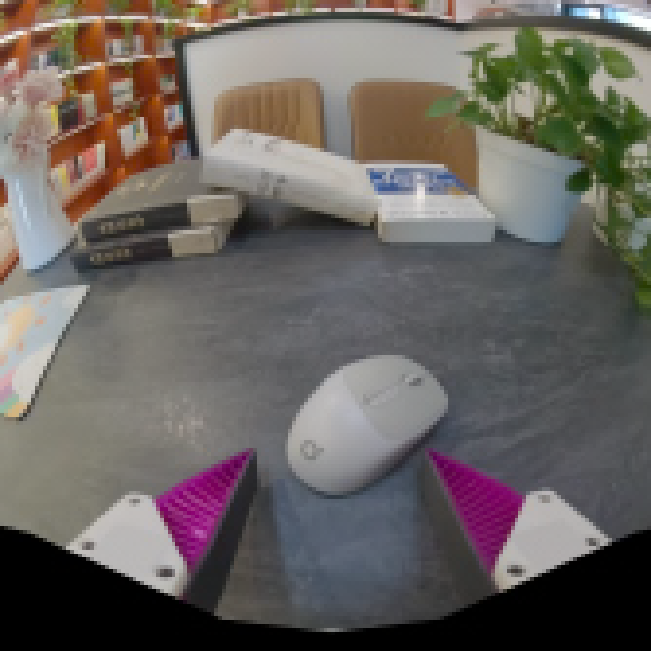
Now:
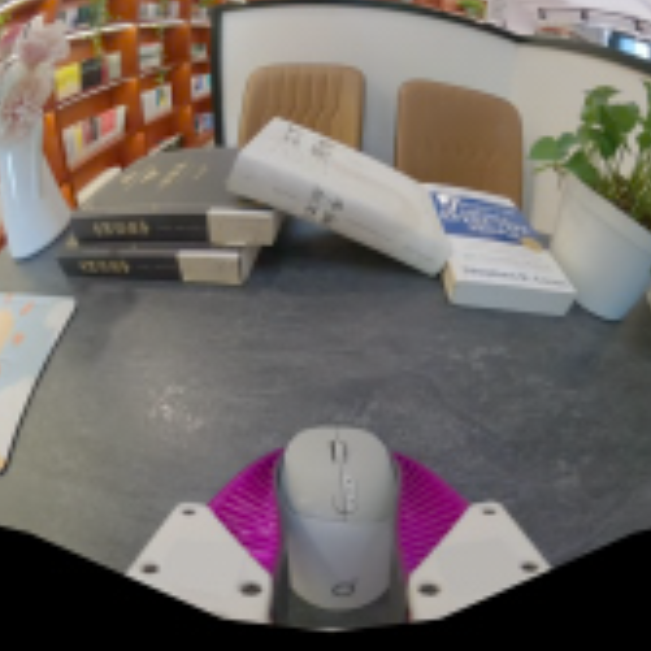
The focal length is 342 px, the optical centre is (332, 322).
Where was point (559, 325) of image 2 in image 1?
[486, 249]
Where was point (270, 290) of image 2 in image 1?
[240, 252]
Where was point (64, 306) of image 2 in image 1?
[79, 290]
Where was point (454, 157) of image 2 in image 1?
[408, 146]
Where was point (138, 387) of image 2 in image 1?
[141, 327]
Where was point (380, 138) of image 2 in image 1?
[339, 140]
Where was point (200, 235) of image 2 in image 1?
[184, 219]
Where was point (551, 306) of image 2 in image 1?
[477, 235]
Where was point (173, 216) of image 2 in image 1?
[161, 208]
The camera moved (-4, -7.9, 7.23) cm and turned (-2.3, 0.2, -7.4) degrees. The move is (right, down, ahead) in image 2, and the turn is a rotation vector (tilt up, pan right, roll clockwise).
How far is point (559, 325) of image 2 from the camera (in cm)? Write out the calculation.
Match in image 1: (486, 249)
Lens distortion: too large to triangulate
Depth by eye ≈ 28.9 cm
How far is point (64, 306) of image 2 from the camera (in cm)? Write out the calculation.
Match in image 1: (79, 290)
Lens distortion: too large to triangulate
Depth by eye ≈ 27.0 cm
